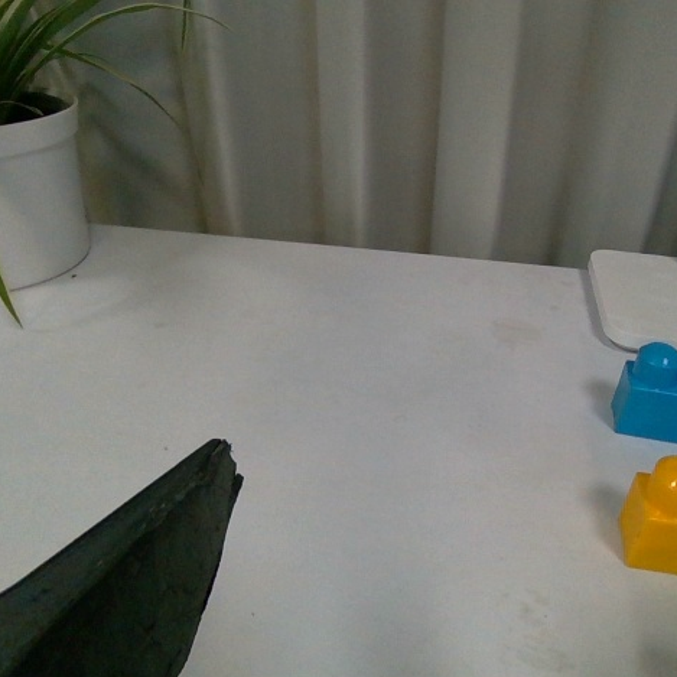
### To have my jaws aim straight at the yellow block near column 673, row 517, which way in my camera view: up or down?
Down.

### Q: lateral offset of the yellow block near column 673, row 517 from the end effector's fingertips. No need to be exact.
4 inches to the right.

### In the approach direction, what's the distance between the fingertips and the yellow block near column 673, row 517? No need to be exact.
Approximately 5 inches.

